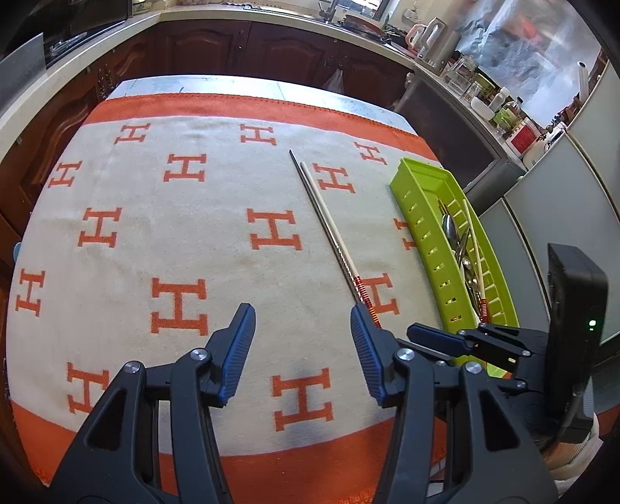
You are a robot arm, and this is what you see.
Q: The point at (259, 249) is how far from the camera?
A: I'd estimate 20.7 cm.
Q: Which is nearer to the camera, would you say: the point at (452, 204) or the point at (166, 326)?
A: The point at (166, 326) is nearer.
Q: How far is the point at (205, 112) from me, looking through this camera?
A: The depth is 28.5 cm.
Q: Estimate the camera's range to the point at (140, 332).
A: Approximately 14.0 cm.
